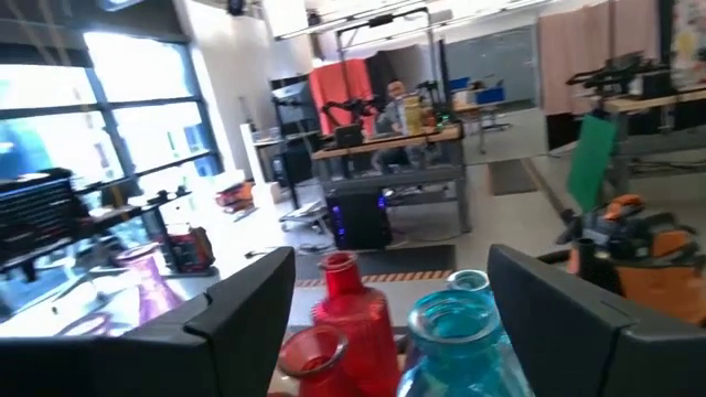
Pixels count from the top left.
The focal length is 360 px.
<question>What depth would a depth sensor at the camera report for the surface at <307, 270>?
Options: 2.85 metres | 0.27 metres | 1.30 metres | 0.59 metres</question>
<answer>2.85 metres</answer>
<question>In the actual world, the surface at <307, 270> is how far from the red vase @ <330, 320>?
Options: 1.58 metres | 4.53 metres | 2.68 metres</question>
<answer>2.68 metres</answer>
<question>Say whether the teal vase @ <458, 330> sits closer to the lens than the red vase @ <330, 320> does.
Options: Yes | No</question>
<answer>Yes</answer>
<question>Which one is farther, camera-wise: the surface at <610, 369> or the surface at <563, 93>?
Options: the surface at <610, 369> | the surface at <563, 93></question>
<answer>the surface at <563, 93></answer>
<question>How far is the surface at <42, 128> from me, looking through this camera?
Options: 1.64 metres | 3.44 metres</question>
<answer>3.44 metres</answer>
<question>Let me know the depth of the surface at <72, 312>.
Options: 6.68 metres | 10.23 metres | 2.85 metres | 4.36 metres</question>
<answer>2.85 metres</answer>
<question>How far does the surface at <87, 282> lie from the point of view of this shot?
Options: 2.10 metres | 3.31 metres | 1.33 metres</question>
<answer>3.31 metres</answer>
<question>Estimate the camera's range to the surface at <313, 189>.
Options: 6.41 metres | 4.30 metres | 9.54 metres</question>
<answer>4.30 metres</answer>
